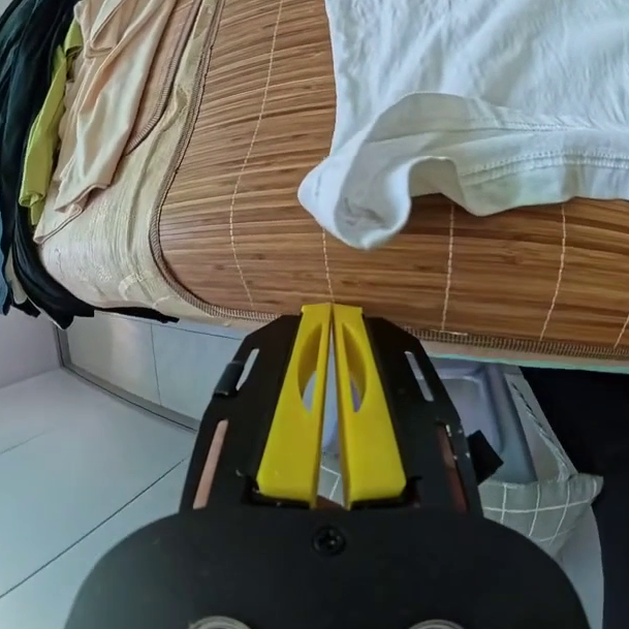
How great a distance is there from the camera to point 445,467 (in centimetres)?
6.3

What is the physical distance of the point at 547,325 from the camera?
0.14 metres

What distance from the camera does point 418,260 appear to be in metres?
0.16

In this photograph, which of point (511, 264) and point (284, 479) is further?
point (511, 264)

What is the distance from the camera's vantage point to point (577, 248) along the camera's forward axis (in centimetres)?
12.2

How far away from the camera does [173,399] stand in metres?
1.28

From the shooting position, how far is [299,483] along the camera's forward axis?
0.06m

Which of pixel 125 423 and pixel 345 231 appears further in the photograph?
pixel 125 423

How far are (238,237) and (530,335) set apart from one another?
0.21 m

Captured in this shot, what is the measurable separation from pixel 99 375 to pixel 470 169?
76.82 inches

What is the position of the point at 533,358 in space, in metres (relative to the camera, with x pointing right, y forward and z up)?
(0.144, 0.157, -0.029)

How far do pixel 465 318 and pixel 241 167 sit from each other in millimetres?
192

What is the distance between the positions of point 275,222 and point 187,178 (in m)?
0.10

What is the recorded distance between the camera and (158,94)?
0.823ft

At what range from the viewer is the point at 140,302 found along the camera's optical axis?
0.28m

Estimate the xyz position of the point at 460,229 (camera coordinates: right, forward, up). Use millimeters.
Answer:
(81, 146, 48)

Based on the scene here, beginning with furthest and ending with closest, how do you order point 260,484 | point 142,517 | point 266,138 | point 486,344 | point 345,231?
point 142,517, point 266,138, point 486,344, point 345,231, point 260,484

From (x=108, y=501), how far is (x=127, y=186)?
954 millimetres

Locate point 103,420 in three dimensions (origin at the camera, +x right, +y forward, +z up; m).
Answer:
(-0.985, 1.097, -0.489)

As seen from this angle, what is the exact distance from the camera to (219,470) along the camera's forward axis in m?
0.06

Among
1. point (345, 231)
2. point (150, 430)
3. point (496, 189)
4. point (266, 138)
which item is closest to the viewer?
point (345, 231)

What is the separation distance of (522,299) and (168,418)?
1433mm
